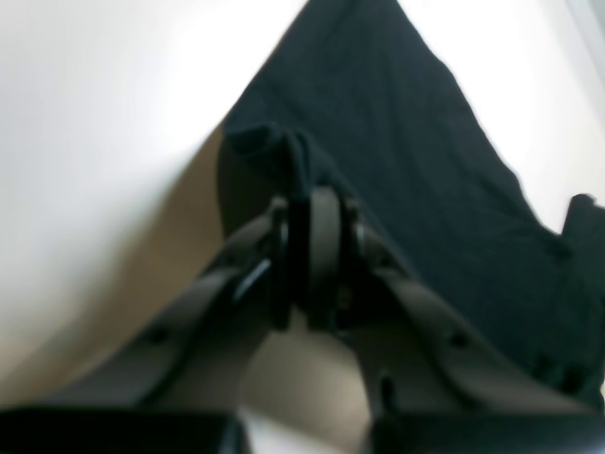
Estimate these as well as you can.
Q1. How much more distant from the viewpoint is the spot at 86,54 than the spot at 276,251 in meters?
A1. 0.075 m, approximately.

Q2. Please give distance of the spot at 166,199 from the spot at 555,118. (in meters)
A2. Best guess: 0.437 m.

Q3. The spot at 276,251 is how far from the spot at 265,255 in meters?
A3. I get 0.004 m.

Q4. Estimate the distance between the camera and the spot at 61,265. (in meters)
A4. The spot at 61,265 sits about 0.162 m away.

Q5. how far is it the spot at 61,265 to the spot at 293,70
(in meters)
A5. Around 0.163 m, point to point.

